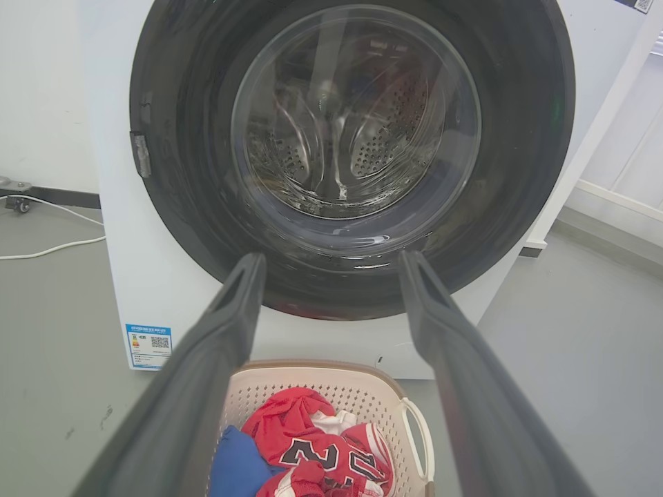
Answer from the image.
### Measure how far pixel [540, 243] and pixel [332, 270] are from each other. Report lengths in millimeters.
1162 mm.

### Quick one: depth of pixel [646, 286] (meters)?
1.296 m.

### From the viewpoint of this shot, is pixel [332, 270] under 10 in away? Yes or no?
No.

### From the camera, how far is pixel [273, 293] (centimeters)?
48.5 cm.

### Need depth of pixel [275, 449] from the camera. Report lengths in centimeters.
48.5 cm.

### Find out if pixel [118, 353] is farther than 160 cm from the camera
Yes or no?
No.

